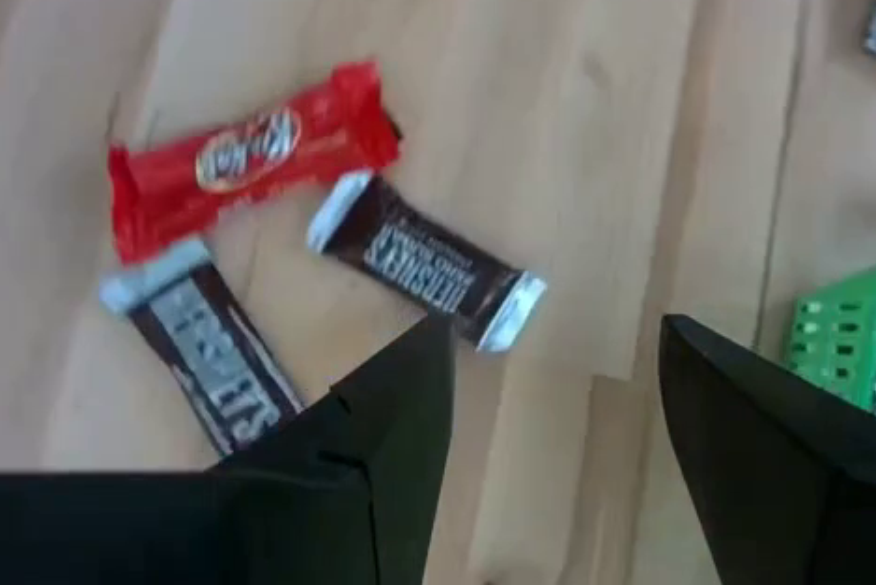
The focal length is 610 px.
Operator: How far past the fingertips, in the pointing direction, is the red bar seen at x=251, y=152?
Robot: Close to 9 cm.
Operator: Align with the dark bar seen at x=426, y=264: left or right?
Robot: The answer is left.
Operator: Tell me how to nudge the arm so it's aiming right at the red bar seen at x=251, y=152.
Robot: Roughly 9 cm left and 2 cm up.
